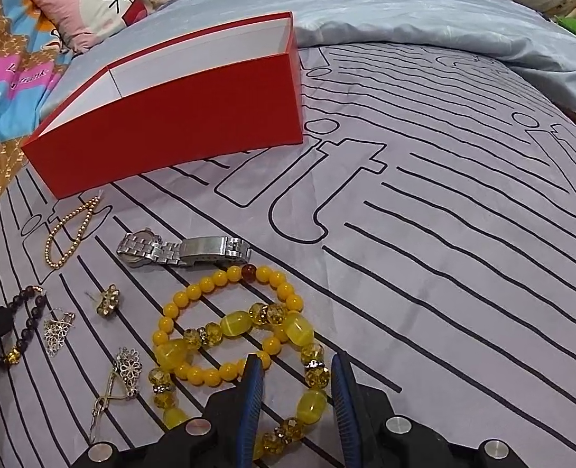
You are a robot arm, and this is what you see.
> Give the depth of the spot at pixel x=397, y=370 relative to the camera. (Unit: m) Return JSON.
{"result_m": 0.115}
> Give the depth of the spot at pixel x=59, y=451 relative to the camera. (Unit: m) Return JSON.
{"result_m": 0.107}
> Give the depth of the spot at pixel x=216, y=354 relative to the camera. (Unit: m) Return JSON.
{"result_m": 0.134}
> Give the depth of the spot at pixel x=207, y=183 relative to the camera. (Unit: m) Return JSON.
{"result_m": 0.210}
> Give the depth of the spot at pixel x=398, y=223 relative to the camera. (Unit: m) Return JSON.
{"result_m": 0.163}
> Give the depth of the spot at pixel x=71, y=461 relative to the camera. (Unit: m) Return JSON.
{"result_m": 0.103}
